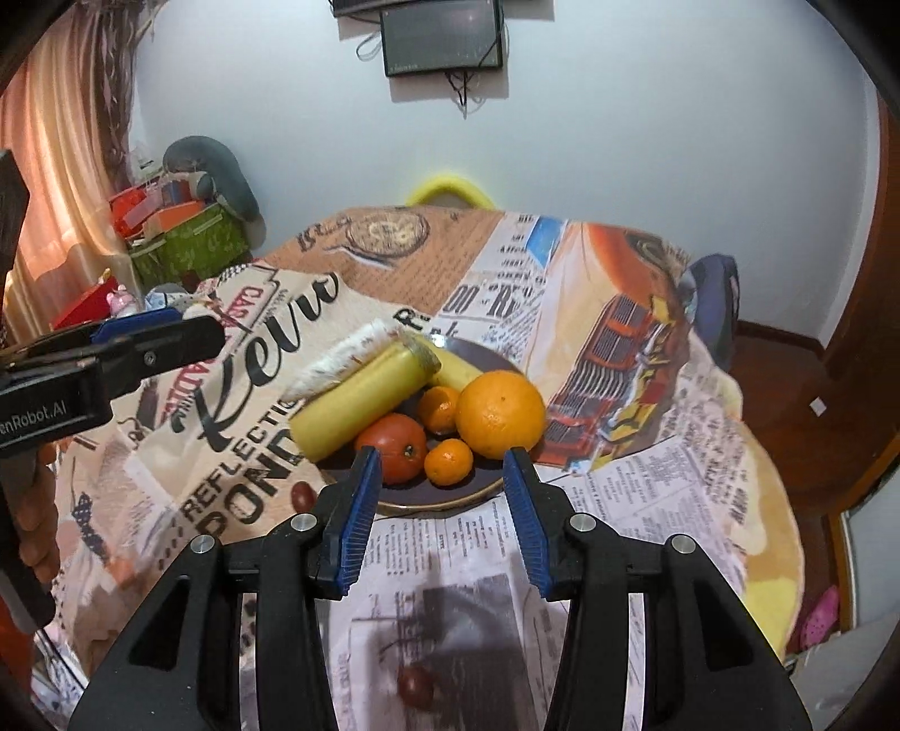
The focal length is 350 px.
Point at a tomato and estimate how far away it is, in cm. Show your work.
Location: (394, 452)
Edge pixels: (375, 421), (419, 474)
Size in the image = sqrt((419 - 375)**2 + (474 - 421)**2) = 69 px
Real size ~ 4.5 cm
Distance = focal length * real size / size in the image = 350 * 4.5 / 69 = 22.8 cm
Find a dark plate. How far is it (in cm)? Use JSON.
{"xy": [483, 488], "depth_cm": 21.9}
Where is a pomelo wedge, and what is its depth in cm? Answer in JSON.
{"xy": [343, 353], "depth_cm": 21.9}
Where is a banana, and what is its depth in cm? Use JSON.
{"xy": [363, 401], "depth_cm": 21.9}
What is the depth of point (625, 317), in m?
0.351
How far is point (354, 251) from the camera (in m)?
0.476
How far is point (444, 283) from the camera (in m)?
0.446
